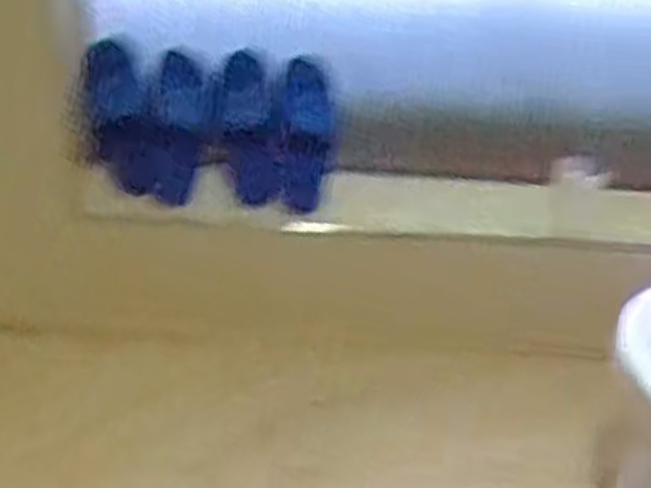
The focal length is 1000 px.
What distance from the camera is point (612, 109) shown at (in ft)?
5.36

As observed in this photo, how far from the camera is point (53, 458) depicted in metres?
1.46

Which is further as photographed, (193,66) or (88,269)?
(88,269)

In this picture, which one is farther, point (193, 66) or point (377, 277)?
point (377, 277)

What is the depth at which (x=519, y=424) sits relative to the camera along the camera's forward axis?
155.3 centimetres

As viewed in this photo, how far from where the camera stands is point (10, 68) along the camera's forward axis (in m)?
1.32

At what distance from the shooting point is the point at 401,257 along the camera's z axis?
1.51m

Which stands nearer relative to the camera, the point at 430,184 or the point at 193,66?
the point at 193,66

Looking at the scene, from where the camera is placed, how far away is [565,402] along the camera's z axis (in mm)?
1588

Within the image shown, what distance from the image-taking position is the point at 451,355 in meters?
1.66

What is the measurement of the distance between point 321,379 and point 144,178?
1.315 feet

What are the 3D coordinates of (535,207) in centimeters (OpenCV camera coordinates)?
(33.0, -5.8, 157.6)

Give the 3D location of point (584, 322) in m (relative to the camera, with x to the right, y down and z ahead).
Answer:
(0.411, 0.124, 1.582)

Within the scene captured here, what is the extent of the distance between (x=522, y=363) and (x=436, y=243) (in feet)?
0.94

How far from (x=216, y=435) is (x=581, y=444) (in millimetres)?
567

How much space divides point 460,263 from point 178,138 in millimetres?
466

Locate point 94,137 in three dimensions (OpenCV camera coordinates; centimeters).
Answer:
(-33.1, -15.3, 143.3)

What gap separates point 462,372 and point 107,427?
587mm

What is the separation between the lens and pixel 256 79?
4.504 feet

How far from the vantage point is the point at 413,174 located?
61.79 inches

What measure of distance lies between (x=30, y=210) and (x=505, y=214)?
2.389ft
